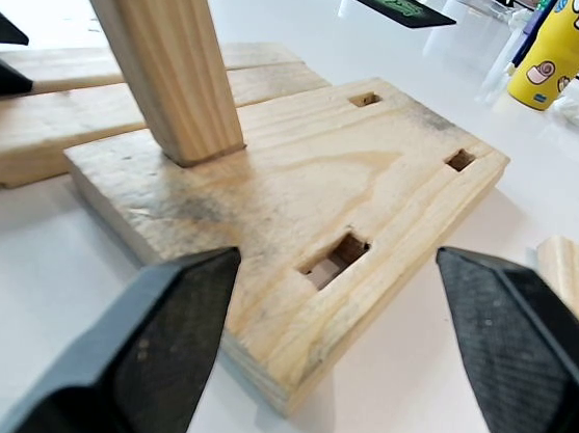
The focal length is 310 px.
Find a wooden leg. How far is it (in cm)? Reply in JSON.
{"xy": [156, 23], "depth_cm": 10.5}
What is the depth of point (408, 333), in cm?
14.6
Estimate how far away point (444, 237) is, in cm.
17.4
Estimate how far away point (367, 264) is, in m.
0.13
